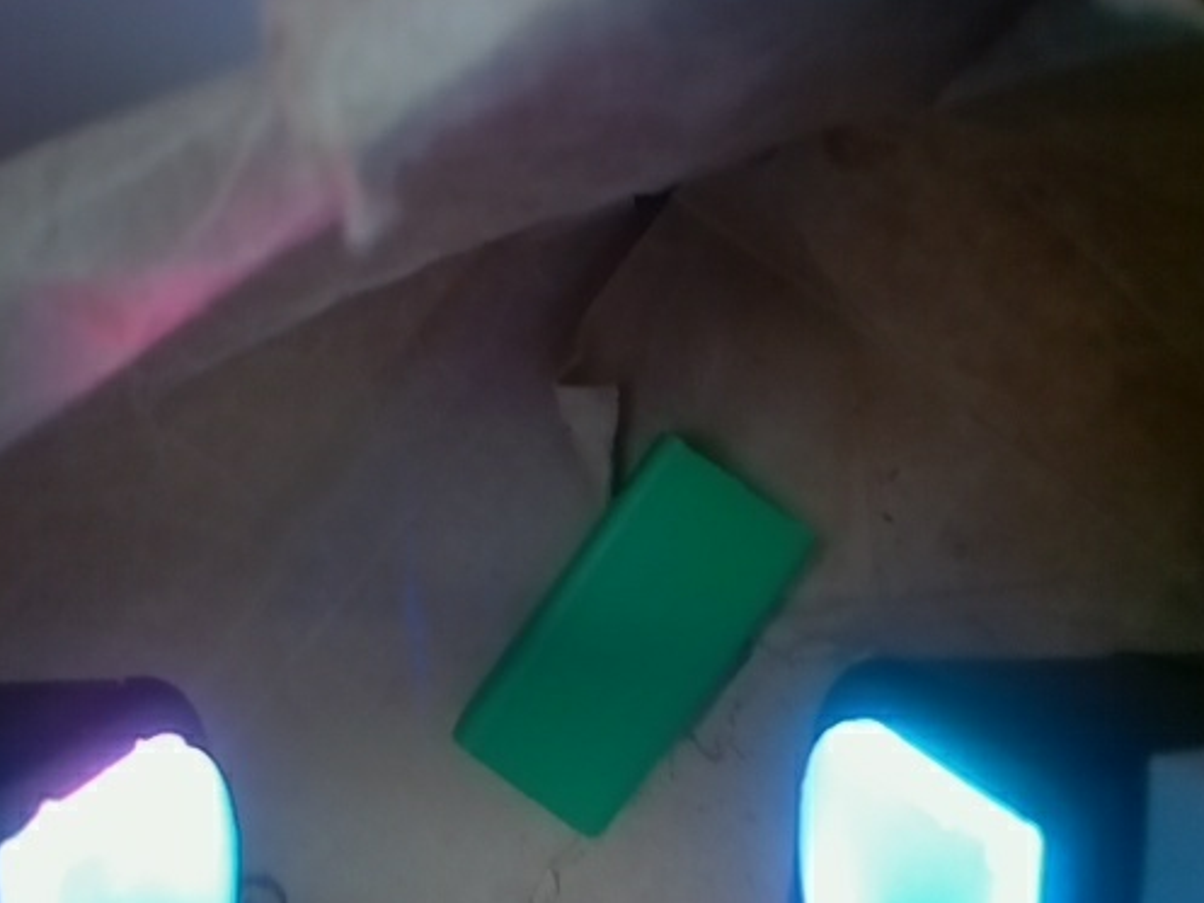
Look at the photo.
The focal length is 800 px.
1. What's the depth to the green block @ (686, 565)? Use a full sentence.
Along the camera's viewing axis, the green block @ (686, 565) is 12.6 centimeters out.
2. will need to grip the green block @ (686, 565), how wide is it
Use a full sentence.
The real-world width of the green block @ (686, 565) is close to 3.0 centimeters.
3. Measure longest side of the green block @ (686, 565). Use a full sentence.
The longest side of the green block @ (686, 565) is approximately 6.0 centimeters.
